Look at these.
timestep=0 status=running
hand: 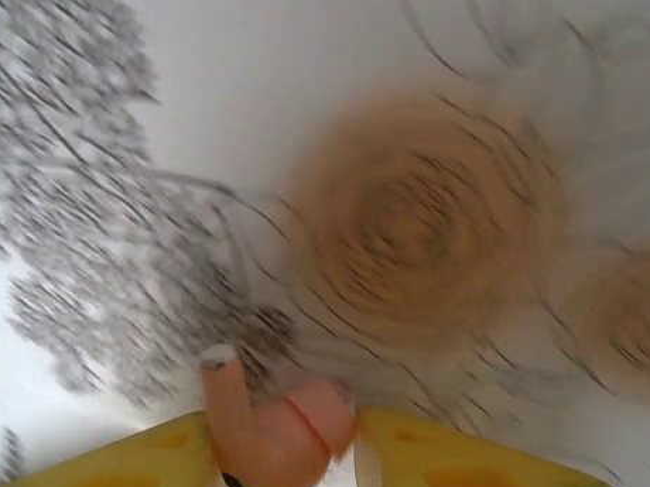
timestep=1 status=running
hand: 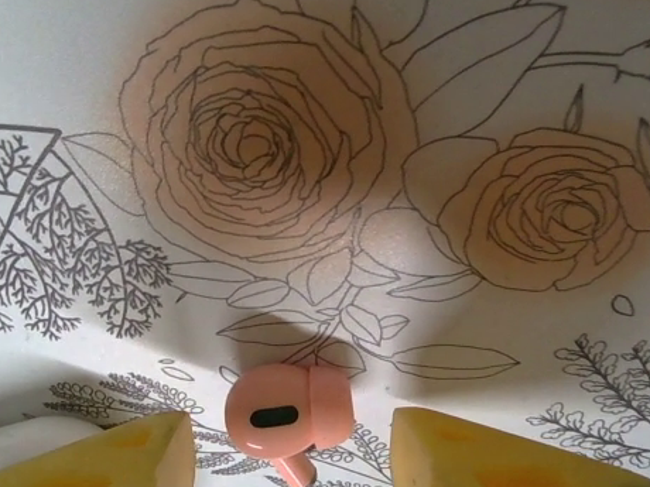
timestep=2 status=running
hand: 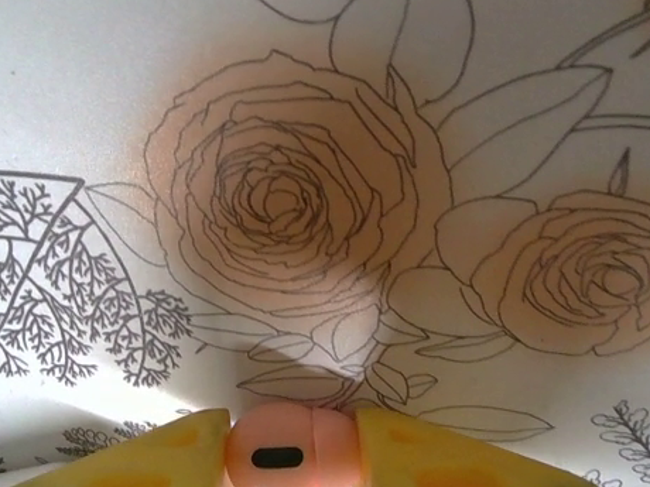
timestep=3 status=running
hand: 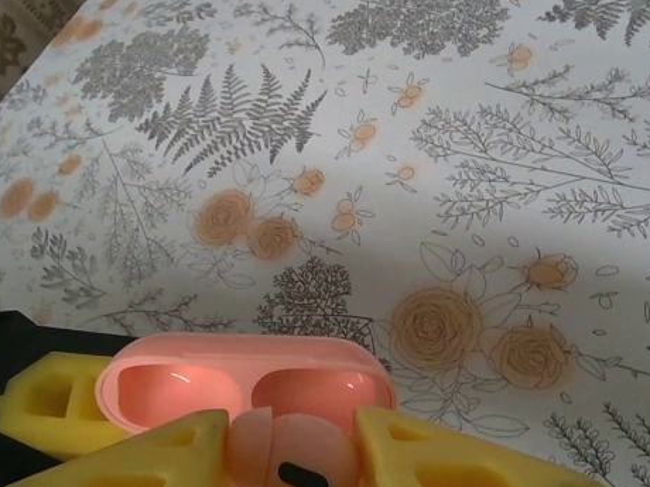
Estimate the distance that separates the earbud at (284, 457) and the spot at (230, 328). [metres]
0.214 metres
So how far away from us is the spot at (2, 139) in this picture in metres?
0.492 metres
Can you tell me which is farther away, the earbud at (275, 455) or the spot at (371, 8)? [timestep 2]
the earbud at (275, 455)
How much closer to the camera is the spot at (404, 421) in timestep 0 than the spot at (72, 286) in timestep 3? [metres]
0.271 metres
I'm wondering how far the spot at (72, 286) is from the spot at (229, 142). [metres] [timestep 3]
0.141 metres
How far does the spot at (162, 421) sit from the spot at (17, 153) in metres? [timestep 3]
0.445 metres
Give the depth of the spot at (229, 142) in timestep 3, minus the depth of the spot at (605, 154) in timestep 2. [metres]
0.300 metres
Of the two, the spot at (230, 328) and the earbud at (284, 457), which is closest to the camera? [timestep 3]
the earbud at (284, 457)
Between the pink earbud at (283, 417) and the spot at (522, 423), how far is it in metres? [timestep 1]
0.044 metres
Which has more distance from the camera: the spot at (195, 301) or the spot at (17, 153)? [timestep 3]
the spot at (17, 153)
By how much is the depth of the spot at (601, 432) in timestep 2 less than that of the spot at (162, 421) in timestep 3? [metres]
0.024 metres
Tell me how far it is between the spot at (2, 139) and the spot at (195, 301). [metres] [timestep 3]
0.320 metres
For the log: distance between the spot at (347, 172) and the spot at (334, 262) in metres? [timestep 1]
0.015 metres
